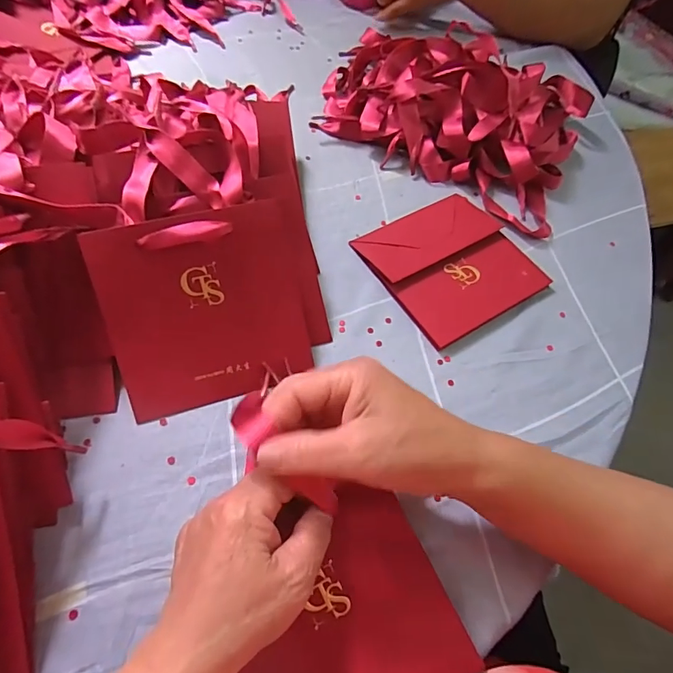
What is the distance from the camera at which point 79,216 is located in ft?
1.002

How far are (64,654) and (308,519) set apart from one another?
16.3 centimetres

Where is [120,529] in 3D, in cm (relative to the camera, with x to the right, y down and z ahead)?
(-14.3, 12.8, 28.8)

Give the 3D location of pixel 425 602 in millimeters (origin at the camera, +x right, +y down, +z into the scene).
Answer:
(55, 165, 271)

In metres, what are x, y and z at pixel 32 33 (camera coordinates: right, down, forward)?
(-0.372, -0.371, 0.532)

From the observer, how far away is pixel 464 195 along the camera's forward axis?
472mm

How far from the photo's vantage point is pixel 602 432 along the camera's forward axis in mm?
351

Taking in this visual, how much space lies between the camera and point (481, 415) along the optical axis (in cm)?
35.0

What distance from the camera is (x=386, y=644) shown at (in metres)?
0.261

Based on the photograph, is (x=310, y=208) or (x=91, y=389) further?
(x=310, y=208)

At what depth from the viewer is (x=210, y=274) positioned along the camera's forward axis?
31.9 centimetres

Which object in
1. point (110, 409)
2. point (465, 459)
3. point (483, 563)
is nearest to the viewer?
point (465, 459)

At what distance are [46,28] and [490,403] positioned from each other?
0.685 metres

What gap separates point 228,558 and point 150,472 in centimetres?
11.8

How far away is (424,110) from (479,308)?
248mm

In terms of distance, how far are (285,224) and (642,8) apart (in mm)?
1776

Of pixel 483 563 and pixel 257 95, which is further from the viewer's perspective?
pixel 257 95

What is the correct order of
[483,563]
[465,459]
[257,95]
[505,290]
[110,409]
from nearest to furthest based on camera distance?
[465,459] → [483,563] → [110,409] → [505,290] → [257,95]

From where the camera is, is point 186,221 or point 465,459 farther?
point 186,221

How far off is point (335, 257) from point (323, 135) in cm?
18.5

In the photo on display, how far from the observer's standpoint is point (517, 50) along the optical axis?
633 millimetres

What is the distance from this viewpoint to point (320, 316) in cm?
36.0

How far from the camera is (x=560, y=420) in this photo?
352mm
